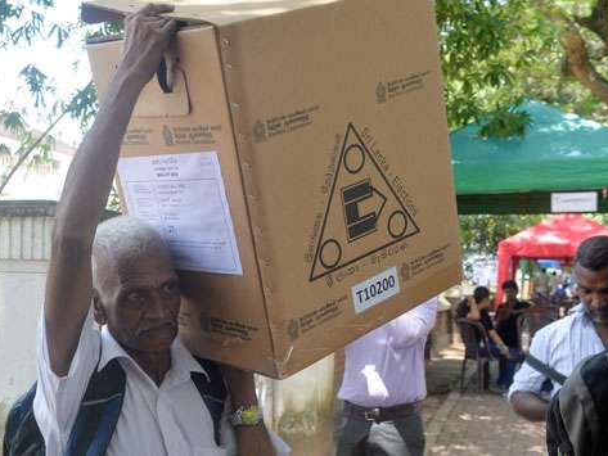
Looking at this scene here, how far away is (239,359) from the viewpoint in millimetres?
1914

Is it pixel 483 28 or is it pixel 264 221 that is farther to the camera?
pixel 483 28

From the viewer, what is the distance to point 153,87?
186 cm

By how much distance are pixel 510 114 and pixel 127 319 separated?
5.04m

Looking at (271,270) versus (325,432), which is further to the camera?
(325,432)

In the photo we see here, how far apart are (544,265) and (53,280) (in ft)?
107

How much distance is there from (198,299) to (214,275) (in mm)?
127

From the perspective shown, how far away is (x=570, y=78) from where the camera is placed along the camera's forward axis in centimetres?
1180

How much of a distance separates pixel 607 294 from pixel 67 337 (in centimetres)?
212

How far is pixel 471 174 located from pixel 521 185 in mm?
362

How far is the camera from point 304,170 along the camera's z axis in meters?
1.78

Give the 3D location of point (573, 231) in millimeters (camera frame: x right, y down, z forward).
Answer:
(5286, 75, 17248)

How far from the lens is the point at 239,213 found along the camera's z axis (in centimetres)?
174

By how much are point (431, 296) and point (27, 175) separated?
4.96m

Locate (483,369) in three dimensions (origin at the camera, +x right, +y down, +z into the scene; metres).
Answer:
(2.28, 1.80, 11.23)

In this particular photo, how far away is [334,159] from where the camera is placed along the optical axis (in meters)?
1.83

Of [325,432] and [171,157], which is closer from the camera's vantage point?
[171,157]

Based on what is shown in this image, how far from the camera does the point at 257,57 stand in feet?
5.54

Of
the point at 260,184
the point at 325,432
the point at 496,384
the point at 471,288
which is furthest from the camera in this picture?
the point at 471,288

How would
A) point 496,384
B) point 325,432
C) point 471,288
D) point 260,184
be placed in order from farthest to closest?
point 471,288
point 496,384
point 325,432
point 260,184

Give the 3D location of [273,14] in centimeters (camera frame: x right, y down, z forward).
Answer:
(-6, -41, 172)

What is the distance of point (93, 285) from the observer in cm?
189

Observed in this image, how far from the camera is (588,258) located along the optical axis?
127 inches
